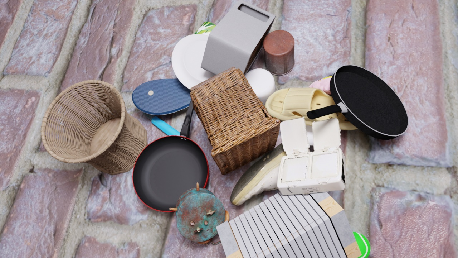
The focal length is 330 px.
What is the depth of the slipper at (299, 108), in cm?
85.8
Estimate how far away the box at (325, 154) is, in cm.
73.5
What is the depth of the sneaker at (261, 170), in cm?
84.1
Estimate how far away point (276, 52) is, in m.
0.914
